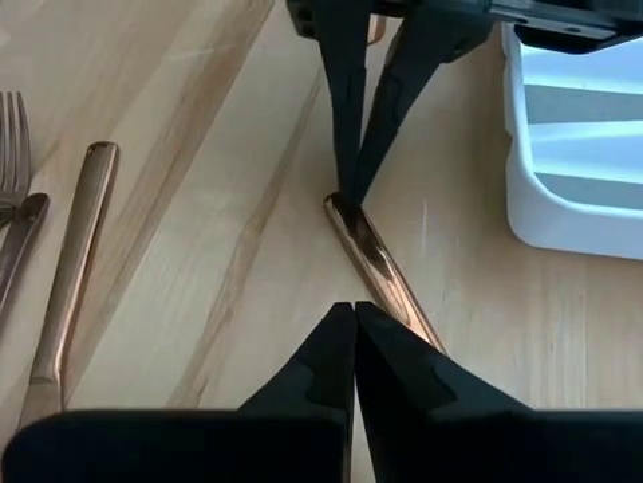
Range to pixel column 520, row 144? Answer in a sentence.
The camera is separated from pixel column 520, row 144 by 0.168 m.
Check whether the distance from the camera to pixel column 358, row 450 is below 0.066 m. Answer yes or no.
No
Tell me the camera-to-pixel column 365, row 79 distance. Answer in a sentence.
Pixel column 365, row 79 is at a depth of 0.161 m.
